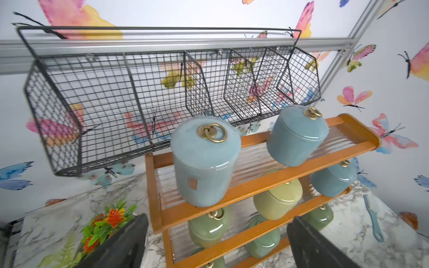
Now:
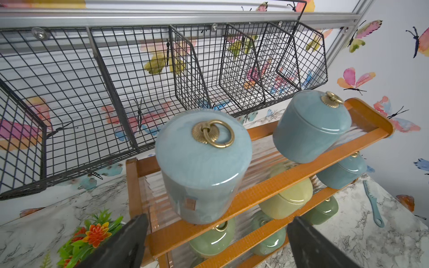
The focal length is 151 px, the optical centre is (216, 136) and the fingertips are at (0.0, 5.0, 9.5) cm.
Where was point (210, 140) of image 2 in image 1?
[209, 137]
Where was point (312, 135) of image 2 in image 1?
[296, 141]
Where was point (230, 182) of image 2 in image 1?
[223, 168]
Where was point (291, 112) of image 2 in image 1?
[280, 122]
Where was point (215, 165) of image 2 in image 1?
[212, 154]
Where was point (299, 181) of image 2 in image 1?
[288, 181]
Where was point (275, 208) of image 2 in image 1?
[268, 208]
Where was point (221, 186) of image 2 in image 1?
[216, 169]
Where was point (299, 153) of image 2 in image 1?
[287, 158]
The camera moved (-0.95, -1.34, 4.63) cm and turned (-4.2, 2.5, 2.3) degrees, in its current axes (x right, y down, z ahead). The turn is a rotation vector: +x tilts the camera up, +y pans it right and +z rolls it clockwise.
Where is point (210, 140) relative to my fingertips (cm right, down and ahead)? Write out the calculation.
In image 1: (209, 137)
Lens distortion: small, but non-square pixels can throw off triangulation
Depth ≈ 11.2 cm
Right of the camera = (x - centre x) * depth / focal length = (210 - 216) * 11.2 / 151 = -0.4 cm
Down from the camera = (y - centre y) * depth / focal length = (140 - 136) * 11.2 / 151 = 0.3 cm
Offset = (right, down, depth) - fingertips = (-0.4, 0.3, 11.2) - (0.0, 5.0, 9.5) = (-0.4, -4.7, 1.7) cm
Between the fingers? no
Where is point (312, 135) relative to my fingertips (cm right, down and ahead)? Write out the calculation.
In image 1: (296, 141)
Lens distortion: small
With the camera's turn undone = (296, 141) rotated by (4.2, -2.5, -2.3) degrees = (288, 127)
Shift in x = 288 - 312 = -24 px
Pixels from centre = 288 - 216 = 72 px
Depth = (focal length * move right - pixels from centre * move ahead) / shift = (151 * (-0.95) - 72 * 4.63) / (-24) = (-143.45 - 333.36) / (-24) = -476.81 / (-24) = 19.9 cm
Right of the camera = (x - centre x) * depth / focal length = (312 - 216) * 19.9 / 151 = 12.7 cm
Down from the camera = (y - centre y) * depth / focal length = (135 - 136) * 19.9 / 151 = -0.1 cm
Offset = (right, down, depth) - fingertips = (12.7, -0.1, 19.9) - (0.0, 5.0, 9.5) = (12.7, -5.1, 10.4) cm
Between the fingers? no
